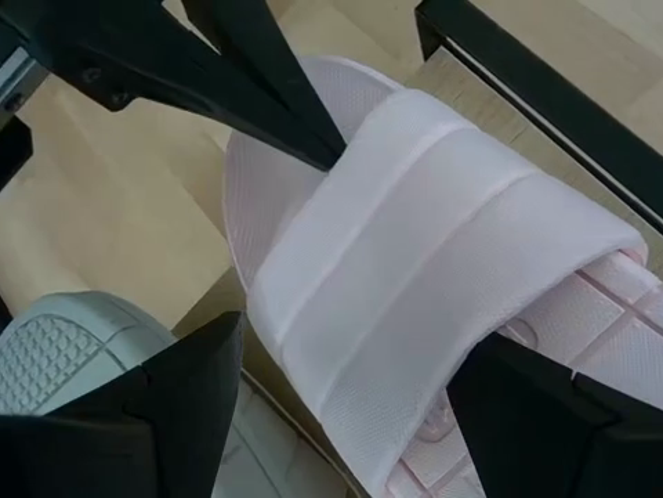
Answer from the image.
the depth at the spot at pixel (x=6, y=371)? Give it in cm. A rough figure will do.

Maybe 17 cm.

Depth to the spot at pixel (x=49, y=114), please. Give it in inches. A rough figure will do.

The depth is 18 in.

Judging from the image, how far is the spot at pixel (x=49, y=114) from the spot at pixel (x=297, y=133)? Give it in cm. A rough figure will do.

Somewhere around 43 cm.

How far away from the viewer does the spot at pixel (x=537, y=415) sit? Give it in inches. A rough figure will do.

3 in from the camera.

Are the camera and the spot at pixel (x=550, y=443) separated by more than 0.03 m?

yep

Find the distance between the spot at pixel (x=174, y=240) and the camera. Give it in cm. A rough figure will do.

Roughly 39 cm from the viewpoint.

